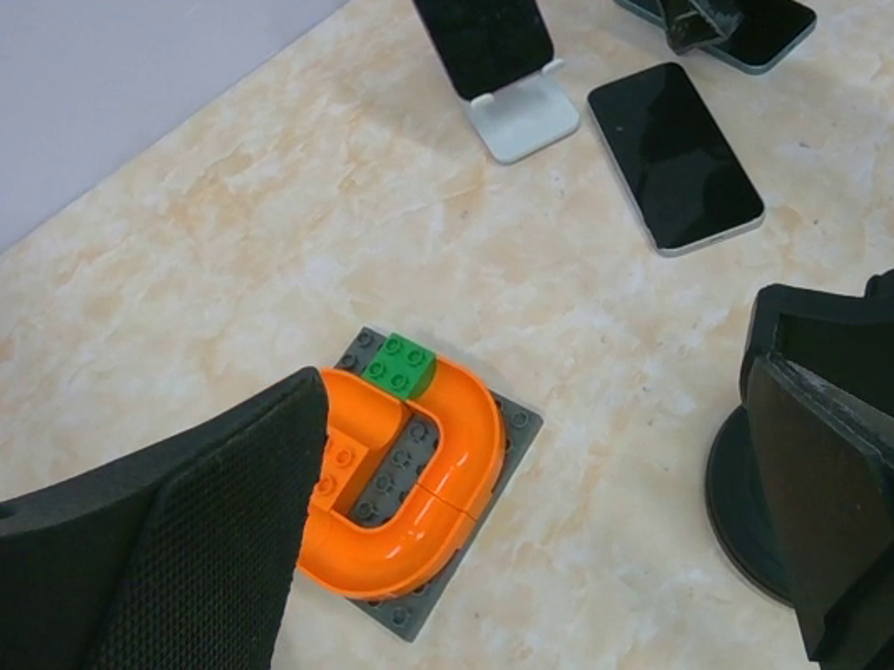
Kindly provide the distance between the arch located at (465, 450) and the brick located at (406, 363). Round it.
About 6 cm apart.
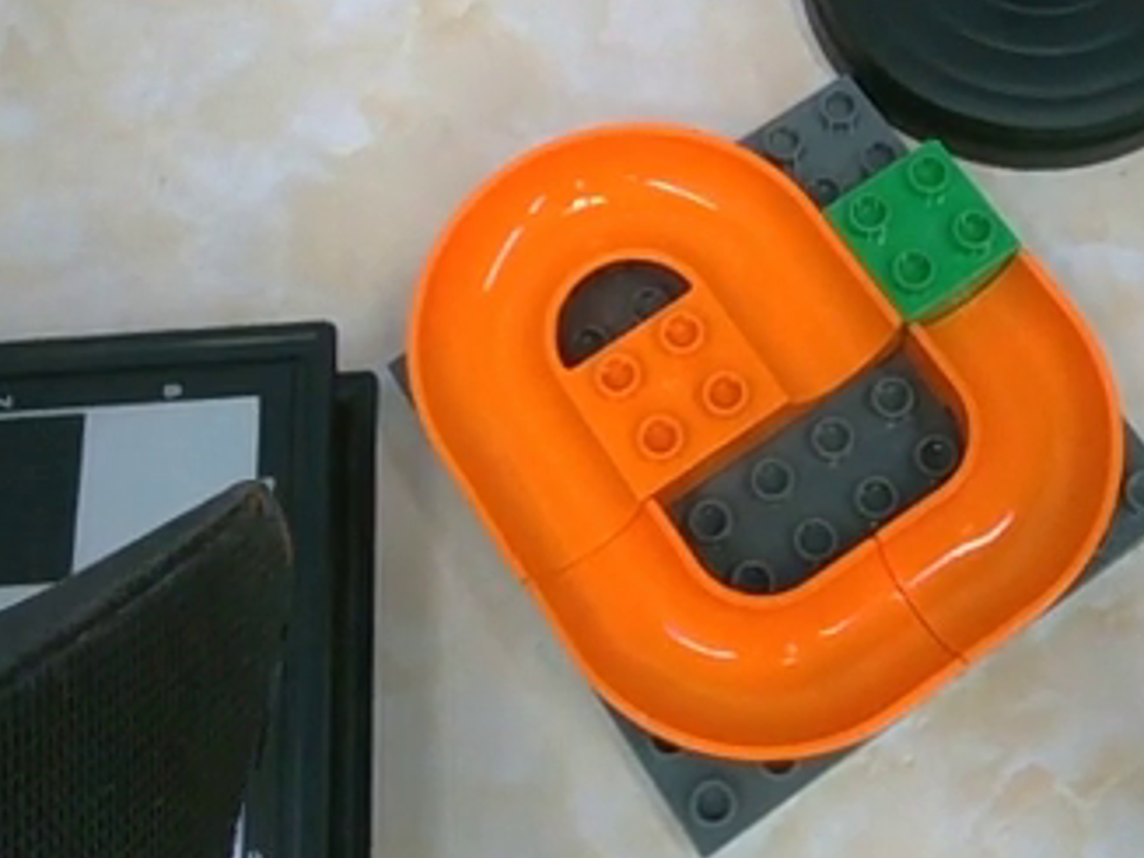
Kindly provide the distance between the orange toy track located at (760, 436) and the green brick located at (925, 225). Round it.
About 6 cm apart.
